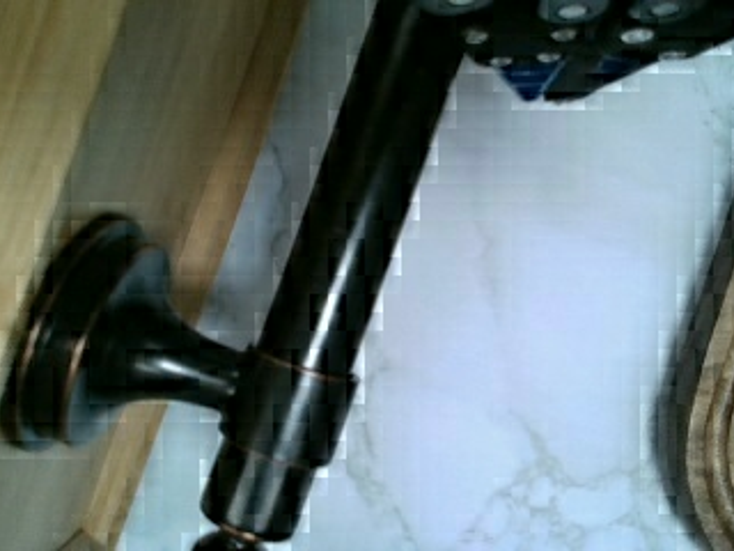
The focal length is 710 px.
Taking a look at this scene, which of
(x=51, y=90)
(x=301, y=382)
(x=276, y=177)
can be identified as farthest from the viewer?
(x=276, y=177)

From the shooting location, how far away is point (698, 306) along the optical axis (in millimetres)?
230

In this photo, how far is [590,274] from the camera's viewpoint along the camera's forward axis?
232mm

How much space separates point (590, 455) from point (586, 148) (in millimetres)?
102

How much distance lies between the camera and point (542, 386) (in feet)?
0.76

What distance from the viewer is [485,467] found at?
9.18 inches

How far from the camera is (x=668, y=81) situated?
0.23 meters

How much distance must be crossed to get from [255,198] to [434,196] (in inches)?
2.27

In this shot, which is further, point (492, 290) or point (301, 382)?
point (492, 290)

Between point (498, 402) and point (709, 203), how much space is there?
0.318 ft

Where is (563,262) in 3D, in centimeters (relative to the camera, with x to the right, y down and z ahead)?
(6.5, -0.4, 23.1)

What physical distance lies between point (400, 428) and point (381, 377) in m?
0.02

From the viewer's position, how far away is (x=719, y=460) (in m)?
0.22

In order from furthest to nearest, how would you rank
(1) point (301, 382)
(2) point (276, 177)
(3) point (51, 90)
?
(2) point (276, 177) > (1) point (301, 382) > (3) point (51, 90)

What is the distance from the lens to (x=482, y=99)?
23.0 cm

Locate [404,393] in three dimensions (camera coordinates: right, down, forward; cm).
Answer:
(1.2, 3.9, 23.2)

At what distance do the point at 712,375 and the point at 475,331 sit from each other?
75mm

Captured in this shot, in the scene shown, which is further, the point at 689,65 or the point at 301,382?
the point at 689,65

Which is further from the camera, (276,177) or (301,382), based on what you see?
(276,177)

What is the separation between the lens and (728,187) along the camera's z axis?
9.11 inches

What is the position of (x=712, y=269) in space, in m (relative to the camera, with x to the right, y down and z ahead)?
(0.114, -0.002, 0.230)

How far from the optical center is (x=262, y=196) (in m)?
0.23

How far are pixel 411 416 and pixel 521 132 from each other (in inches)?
3.95
